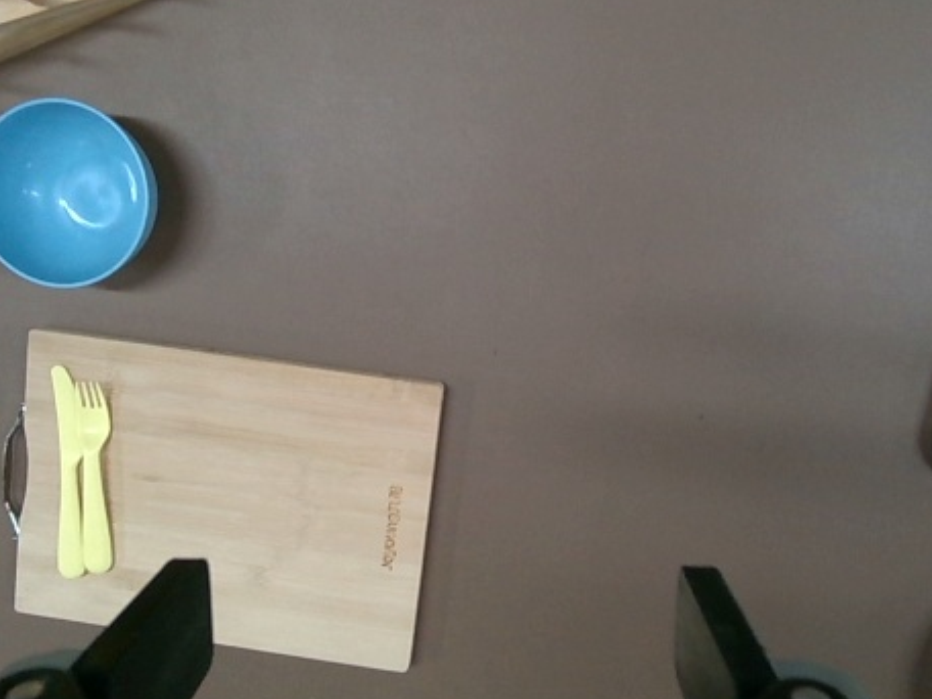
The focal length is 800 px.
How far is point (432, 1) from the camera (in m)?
0.589
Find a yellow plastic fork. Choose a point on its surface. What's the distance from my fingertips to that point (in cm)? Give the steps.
Where the fingertips would meet: pixel (445, 611), depth ≈ 16.4 cm
Yellow plastic fork: pixel (95, 420), depth ≈ 61.9 cm
Forward = object depth − fingertip depth = 61.9 − 16.4 = 45.5 cm
Right of the fingertips ≈ -30.4 cm
Down from the fingertips ≈ 2.3 cm
Total distance = √(forward² + right² + down²) = √(45.5² + (-30.4)² + 2.3²) = 54.8 cm
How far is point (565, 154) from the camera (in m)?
0.598
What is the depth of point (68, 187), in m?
0.600
